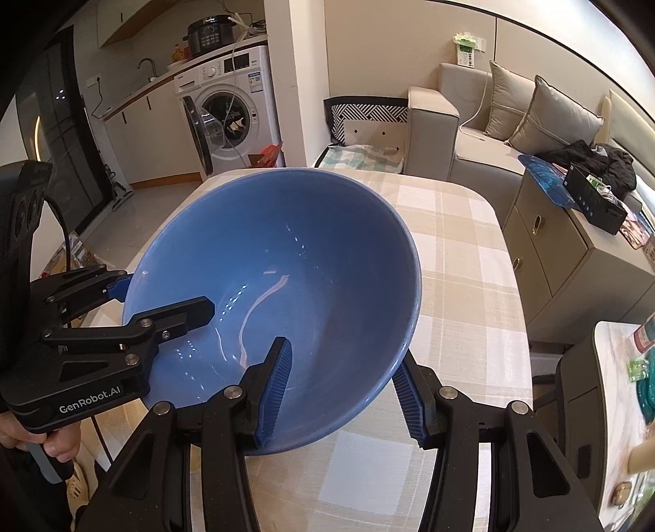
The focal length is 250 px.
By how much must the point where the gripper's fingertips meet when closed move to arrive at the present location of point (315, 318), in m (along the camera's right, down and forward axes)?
(-0.019, -0.010, 0.049)

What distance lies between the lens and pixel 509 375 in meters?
0.227

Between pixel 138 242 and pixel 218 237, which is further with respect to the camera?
pixel 138 242

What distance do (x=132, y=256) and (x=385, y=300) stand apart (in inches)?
62.92

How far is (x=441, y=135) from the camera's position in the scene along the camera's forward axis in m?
0.757

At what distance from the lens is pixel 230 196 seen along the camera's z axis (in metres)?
0.163

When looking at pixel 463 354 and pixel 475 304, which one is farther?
pixel 475 304

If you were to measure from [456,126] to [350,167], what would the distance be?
75.5 centimetres

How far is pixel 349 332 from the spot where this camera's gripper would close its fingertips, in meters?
0.028

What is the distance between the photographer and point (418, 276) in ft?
0.345

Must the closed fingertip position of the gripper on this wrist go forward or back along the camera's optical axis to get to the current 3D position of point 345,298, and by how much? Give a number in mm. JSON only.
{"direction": "forward", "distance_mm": 39}

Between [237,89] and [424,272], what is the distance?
1283 millimetres

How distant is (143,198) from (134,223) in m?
0.433

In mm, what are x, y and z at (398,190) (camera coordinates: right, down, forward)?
(117, -183, 467)

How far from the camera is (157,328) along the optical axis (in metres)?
0.104

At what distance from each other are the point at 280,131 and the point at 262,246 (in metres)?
1.235

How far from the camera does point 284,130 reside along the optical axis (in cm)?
111.6

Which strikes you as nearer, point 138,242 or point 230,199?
point 230,199

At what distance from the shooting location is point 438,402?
0.237 feet

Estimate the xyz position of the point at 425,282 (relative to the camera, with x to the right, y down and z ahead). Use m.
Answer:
(0.114, 0.001, 0.320)

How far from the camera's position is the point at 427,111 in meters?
0.703

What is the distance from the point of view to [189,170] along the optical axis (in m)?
1.501

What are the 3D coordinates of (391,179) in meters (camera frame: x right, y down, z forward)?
(0.111, -0.218, 0.494)

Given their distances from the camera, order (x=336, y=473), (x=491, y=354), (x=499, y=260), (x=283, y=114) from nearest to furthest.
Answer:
(x=336, y=473), (x=491, y=354), (x=499, y=260), (x=283, y=114)

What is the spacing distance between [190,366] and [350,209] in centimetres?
14.7

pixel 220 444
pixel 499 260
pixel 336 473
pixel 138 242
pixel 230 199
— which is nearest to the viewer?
pixel 220 444

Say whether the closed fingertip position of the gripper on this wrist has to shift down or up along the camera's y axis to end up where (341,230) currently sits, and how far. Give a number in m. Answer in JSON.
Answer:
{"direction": "up", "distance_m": 0.071}
